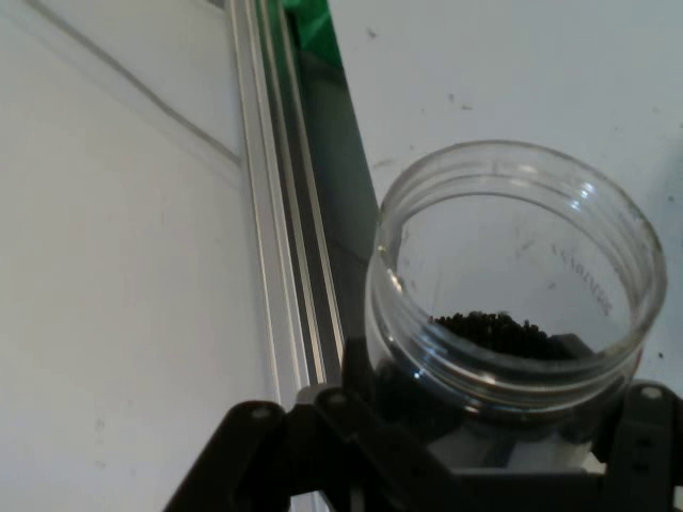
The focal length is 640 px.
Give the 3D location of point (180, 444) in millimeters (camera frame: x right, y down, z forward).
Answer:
(-128, 151, 517)

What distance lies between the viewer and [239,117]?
2.448 feet

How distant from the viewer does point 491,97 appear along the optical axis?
43.2 centimetres

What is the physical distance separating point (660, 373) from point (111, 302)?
41.8 cm

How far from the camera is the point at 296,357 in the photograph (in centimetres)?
54.4

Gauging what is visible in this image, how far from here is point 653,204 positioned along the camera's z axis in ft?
1.086

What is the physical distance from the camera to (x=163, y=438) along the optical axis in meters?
0.510

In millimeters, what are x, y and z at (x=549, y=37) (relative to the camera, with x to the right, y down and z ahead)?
(129, -136, 407)

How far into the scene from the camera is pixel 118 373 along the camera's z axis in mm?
516

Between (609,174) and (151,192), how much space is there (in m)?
0.435

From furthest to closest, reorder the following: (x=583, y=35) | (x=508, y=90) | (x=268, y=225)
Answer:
(x=268, y=225)
(x=508, y=90)
(x=583, y=35)

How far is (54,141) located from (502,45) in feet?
1.320

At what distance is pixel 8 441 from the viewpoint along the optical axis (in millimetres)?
442

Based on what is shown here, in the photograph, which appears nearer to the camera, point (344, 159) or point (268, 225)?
point (268, 225)

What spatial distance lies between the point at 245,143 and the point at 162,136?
8.8 centimetres

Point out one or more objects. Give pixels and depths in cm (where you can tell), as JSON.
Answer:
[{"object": "jar", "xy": [511, 289]}, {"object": "rail", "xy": [283, 213], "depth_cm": 61.4}]

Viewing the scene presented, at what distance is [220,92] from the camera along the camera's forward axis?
77.2 cm

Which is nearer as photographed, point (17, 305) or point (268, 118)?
point (17, 305)
